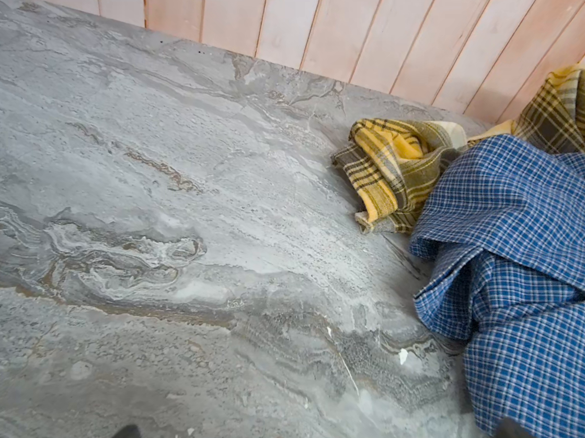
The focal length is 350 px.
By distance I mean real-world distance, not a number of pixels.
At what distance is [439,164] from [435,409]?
0.22 metres

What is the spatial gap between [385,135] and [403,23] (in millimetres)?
231

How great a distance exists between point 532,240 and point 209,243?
0.25 metres

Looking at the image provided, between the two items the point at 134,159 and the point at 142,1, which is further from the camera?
the point at 142,1

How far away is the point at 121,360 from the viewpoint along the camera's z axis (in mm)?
214

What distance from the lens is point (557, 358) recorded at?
8.35 inches

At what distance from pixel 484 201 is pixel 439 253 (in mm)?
56

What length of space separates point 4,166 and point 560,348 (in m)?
0.41

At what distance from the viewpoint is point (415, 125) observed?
36.7 centimetres

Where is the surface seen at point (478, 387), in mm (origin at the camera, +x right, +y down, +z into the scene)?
(130, 110, 230)

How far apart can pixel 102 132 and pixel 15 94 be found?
0.07 metres

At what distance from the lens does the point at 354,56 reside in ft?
1.66

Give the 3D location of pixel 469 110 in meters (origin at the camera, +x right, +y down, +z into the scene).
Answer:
(0.301, -0.170, 0.583)

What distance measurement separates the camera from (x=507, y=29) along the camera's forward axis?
49.7cm

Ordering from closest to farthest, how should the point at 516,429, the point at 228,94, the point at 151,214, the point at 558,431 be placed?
the point at 516,429
the point at 558,431
the point at 151,214
the point at 228,94

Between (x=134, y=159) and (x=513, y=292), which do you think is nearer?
(x=513, y=292)

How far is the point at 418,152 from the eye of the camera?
0.36 meters

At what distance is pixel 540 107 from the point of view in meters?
0.40

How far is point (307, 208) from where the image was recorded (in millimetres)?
331

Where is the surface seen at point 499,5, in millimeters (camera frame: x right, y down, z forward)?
(282, -271, 474)

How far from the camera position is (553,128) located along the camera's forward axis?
38.5cm

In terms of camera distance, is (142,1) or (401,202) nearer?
(401,202)

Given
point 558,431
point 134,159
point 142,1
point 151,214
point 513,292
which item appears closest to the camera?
point 558,431
